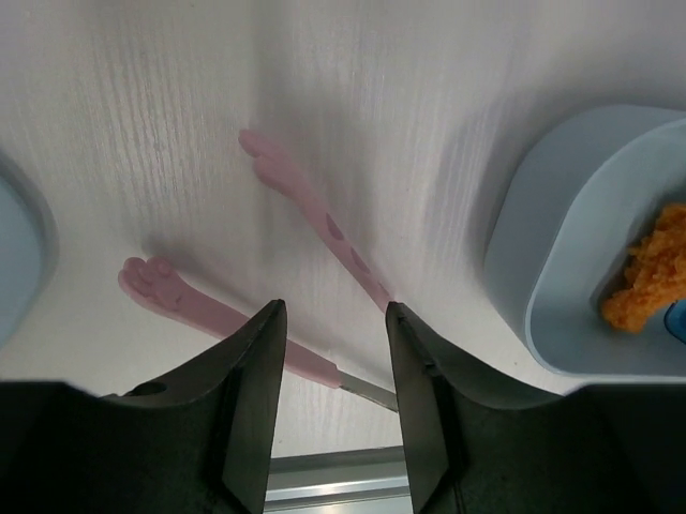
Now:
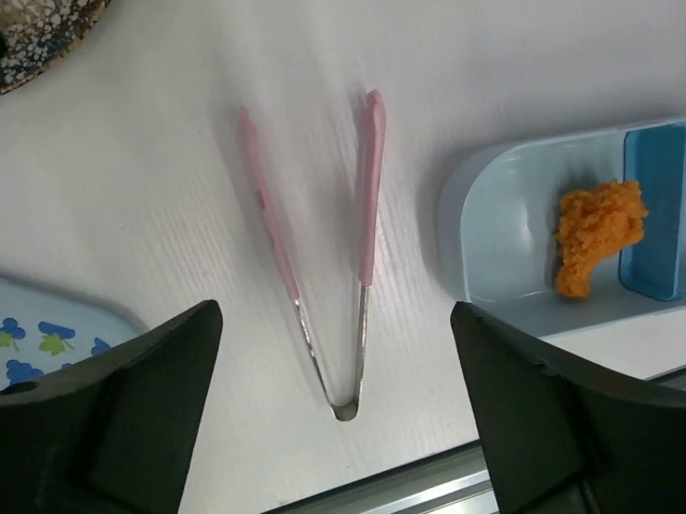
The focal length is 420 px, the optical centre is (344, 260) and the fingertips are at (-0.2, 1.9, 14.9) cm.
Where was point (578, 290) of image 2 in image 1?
[631, 324]
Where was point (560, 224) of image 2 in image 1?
[650, 238]
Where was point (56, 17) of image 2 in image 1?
out of view
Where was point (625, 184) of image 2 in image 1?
out of view
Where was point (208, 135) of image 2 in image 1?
out of view
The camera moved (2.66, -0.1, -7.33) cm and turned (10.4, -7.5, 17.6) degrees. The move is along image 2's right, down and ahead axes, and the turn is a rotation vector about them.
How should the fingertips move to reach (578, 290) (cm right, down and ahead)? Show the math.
Same point in image 1: (631, 324)
Lens distortion: small
With the camera's turn undone = (631, 324) rotated by (-10.4, 7.5, -17.6) degrees = (749, 302)
Parallax in x = 749 - 578 = 171 px
Pixels from centre = 749 - 344 = 405 px
Depth = (focal length * move right - pixels from centre * move ahead) / parallax = (420 * 2.66 - 405 * (-7.33)) / 171 = (1117.2 - (-2968.65)) / 171 = 4085.85 / 171 = 23.9 cm
Right of the camera ≈ 13.5 cm
Down from the camera ≈ 1.7 cm
From the fingertips = (right, down, depth) - fingertips = (13.5, 1.7, 23.9) - (-0.2, 1.9, 14.9) = (13.7, -0.2, 9.0) cm
Between the fingers? no
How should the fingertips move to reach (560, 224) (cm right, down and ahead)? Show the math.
Same point in image 1: (650, 238)
Lens distortion: small
With the camera's turn undone = (650, 238) rotated by (-10.4, 7.5, -17.6) degrees = (725, 205)
Parallax in x = 725 - 560 = 165 px
Pixels from centre = 725 - 344 = 381 px
Depth = (focal length * move right - pixels from centre * move ahead) / parallax = (420 * 2.66 - 381 * (-7.33)) / 165 = (1117.2 - (-2792.73)) / 165 = 3909.93 / 165 = 23.7 cm
Right of the camera = (x - centre x) * depth / focal length = (560 - 344) * 23.7 / 420 = 12.2 cm
Down from the camera = (y - centre y) * depth / focal length = (224 - 260) * 23.7 / 420 = -2.0 cm
From the fingertips = (right, down, depth) - fingertips = (12.2, -2.0, 23.7) - (-0.2, 1.9, 14.9) = (12.4, -3.9, 8.8) cm
Between the fingers? no
